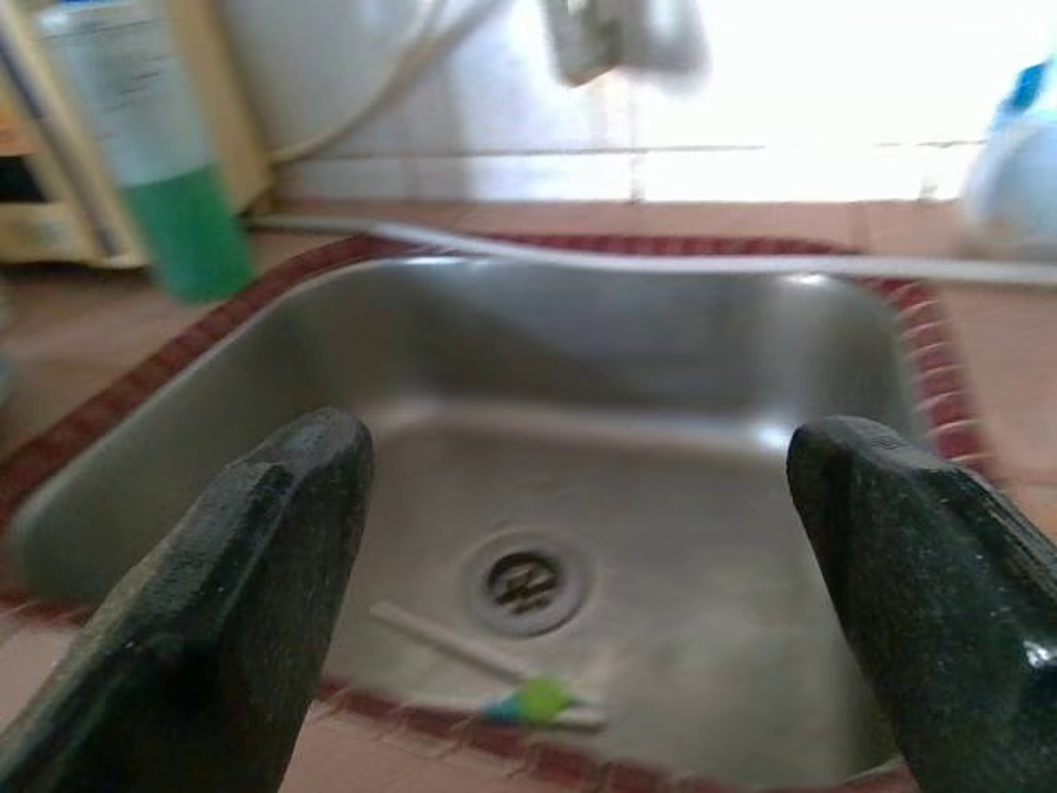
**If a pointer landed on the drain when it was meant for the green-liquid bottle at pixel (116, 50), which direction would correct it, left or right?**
Left.

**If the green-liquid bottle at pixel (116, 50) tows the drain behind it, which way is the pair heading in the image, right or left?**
Left.

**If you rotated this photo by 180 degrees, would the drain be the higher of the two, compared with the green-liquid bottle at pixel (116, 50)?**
Yes.

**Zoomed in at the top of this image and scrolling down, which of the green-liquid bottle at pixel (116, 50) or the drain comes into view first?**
The green-liquid bottle.

